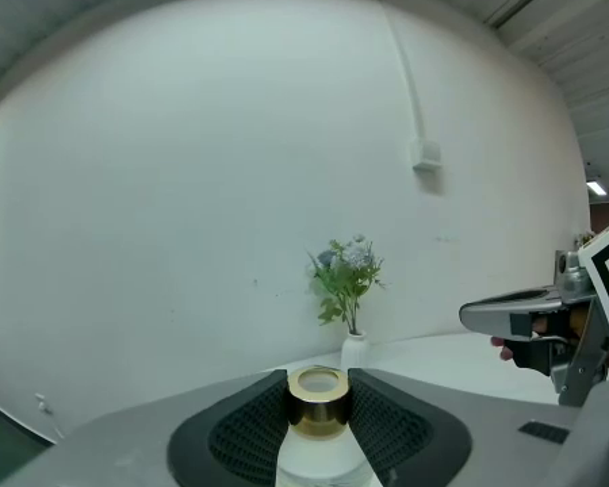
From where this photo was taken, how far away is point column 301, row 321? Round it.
About 51 cm
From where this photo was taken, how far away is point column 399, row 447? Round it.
About 5 cm
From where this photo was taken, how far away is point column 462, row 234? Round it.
About 57 cm
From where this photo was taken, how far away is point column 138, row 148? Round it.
About 49 cm
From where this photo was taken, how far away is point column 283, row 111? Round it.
About 53 cm
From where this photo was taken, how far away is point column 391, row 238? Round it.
About 54 cm
